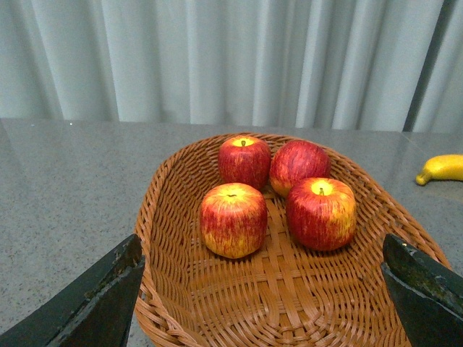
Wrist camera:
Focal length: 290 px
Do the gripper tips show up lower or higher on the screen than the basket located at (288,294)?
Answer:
Higher
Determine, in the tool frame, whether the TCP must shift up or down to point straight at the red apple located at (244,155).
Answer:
Down
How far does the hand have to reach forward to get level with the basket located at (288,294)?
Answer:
Approximately 8.7 cm
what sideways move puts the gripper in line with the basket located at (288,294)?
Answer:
4.0 cm right
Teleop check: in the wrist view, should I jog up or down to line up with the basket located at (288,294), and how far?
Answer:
14.2 cm down
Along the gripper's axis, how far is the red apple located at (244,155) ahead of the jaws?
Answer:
Approximately 22.8 cm
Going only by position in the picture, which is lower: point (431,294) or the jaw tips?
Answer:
Point (431,294)
